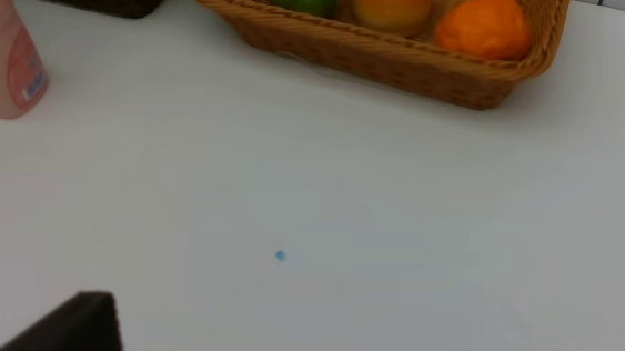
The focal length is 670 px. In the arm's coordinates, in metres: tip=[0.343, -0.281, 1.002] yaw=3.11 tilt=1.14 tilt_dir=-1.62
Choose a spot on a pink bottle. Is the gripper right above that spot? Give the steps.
Pink bottle: at (17, 60)
Where the gripper would land: below the image
Gap right in the image ≈ -0.224 m
Gap up in the image ≈ 0.311 m
Image right, in the arm's axes = (cos(yaw), sin(yaw)) = (cos(3.11), sin(3.11)) = (-1.000, 0.032)
Image up, in the arm's axes = (-sin(yaw), cos(yaw)) = (-0.032, -1.000)
Move = gap right × image right + gap up × image up = -0.224 × (-1.000, 0.032) + 0.311 × (-0.032, -1.000) = (0.214, -0.318) m
New position = tip + move = (0.343, -0.281) + (0.214, -0.318) = (0.557, -0.599) m
Distance to move = √(0.214² + (-0.318)²) = 0.383 m
Lined up (within 0.02 m)? 0.383 ≥ 0.02, so no
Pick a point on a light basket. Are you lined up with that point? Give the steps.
Light basket: at (356, 48)
Where the gripper would land: below the image
Gap right in the image ≈ 0.015 m
Gap up in the image ≈ 0.328 m
Image right, in the arm's axes = (cos(yaw), sin(yaw)) = (cos(3.11), sin(3.11)) = (-1.000, 0.032)
Image up, in the arm's axes = (-sin(yaw), cos(yaw)) = (-0.032, -1.000)
Move = gap right × image right + gap up × image up = 0.015 × (-1.000, 0.032) + 0.328 × (-0.032, -1.000) = (-0.025, -0.328) m
New position = tip + move = (0.343, -0.281) + (-0.025, -0.328) = (0.318, -0.609) m
Distance to move = √((-0.025)² + (-0.328)²) = 0.329 m
Lined up (within 0.02 m)? 0.329 ≥ 0.02, so no
